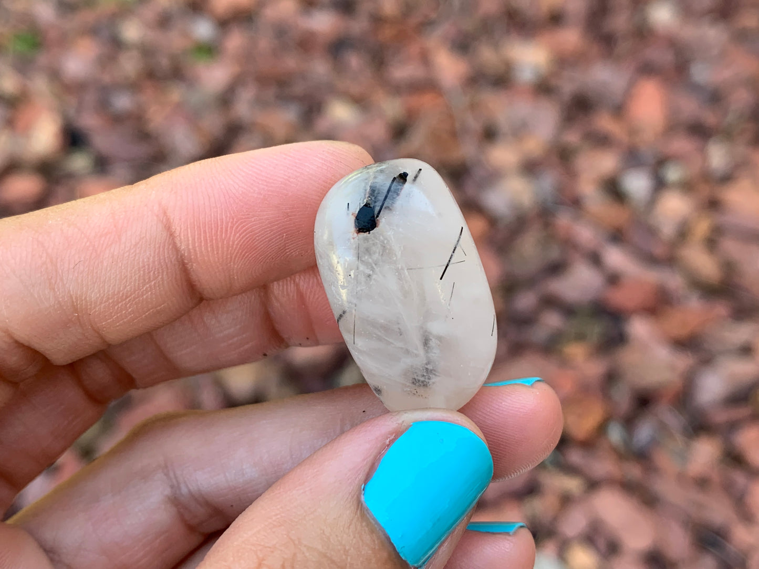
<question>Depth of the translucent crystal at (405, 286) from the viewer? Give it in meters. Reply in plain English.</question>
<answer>The translucent crystal at (405, 286) appears at a camera distance of 0.121 m.</answer>
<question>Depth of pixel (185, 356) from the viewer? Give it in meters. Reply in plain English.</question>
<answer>Pixel (185, 356) appears at a camera distance of 0.149 m.</answer>
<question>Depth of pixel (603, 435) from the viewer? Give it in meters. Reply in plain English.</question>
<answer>Pixel (603, 435) appears at a camera distance of 0.167 m.</answer>
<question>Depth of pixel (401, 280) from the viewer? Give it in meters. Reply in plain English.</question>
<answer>Pixel (401, 280) appears at a camera distance of 0.121 m.</answer>
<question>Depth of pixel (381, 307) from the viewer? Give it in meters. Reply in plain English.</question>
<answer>Pixel (381, 307) appears at a camera distance of 0.122 m.</answer>
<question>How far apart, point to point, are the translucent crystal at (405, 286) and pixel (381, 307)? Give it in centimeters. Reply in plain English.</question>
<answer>The translucent crystal at (405, 286) and pixel (381, 307) sit about 0.4 cm from each other.</answer>
